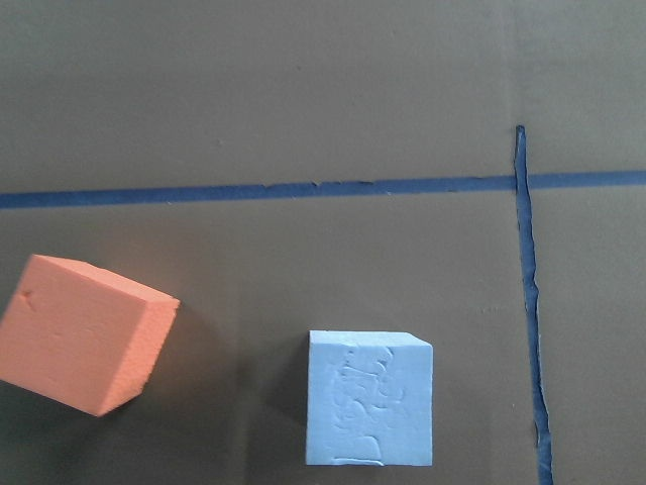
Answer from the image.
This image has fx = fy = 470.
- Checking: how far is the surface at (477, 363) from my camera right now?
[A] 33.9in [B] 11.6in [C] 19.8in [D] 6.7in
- B
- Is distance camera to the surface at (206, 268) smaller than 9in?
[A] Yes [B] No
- B
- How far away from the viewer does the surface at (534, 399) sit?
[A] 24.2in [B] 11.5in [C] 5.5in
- B
